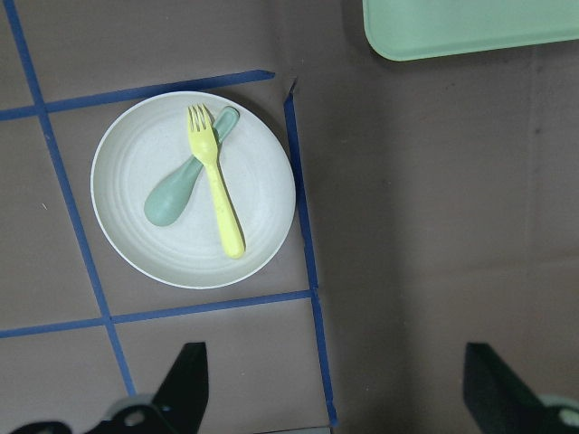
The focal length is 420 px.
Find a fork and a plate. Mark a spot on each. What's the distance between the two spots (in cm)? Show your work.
Fork: pixel (202, 136), depth ≈ 40.6 cm
Plate: pixel (143, 146), depth ≈ 42.6 cm
Gap across the image ≈ 6.4 cm
Depth gap = 42.6 - 40.6 = 2.0 cm
Straight-line distance = √(gap across the image² + depth gap²) = √(6.4² + 2.0²) = 6.7 cm
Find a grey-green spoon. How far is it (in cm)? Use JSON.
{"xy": [166, 202], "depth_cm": 43.0}
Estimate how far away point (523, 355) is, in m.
0.513
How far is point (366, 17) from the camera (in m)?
0.389
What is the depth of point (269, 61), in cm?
40.6
